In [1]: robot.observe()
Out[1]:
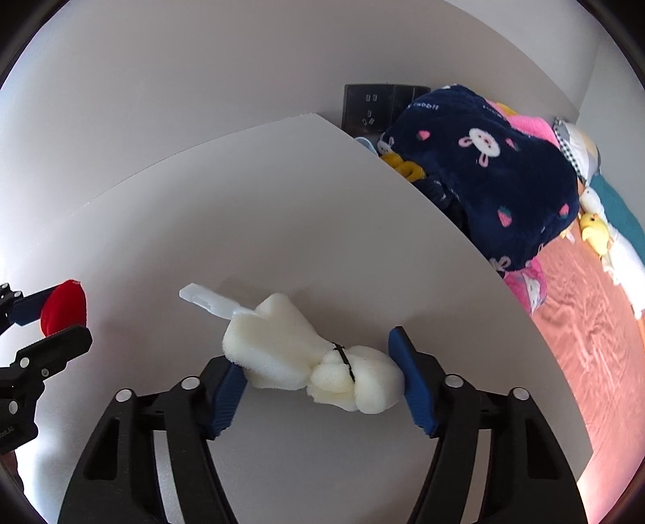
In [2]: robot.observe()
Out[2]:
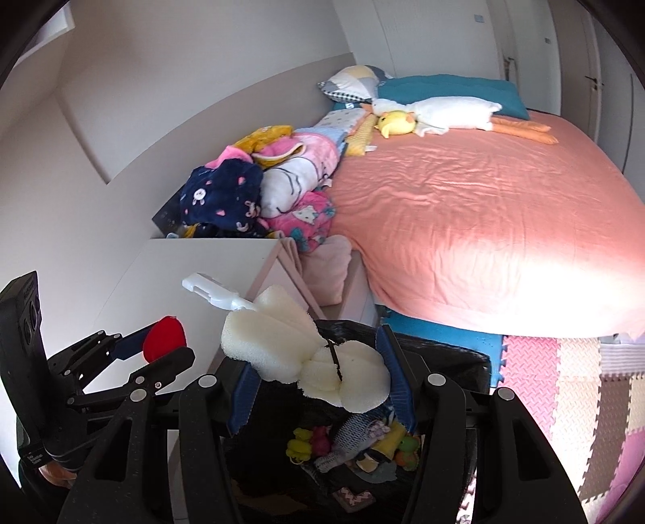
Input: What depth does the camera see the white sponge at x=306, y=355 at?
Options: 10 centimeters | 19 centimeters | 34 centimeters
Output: 10 centimeters
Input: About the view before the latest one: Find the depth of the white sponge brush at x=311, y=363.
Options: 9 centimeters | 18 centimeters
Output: 9 centimeters
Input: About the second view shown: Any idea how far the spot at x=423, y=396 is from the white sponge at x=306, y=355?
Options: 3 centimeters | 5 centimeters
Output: 5 centimeters
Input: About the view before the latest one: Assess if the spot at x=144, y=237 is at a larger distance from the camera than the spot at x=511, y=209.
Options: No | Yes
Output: No
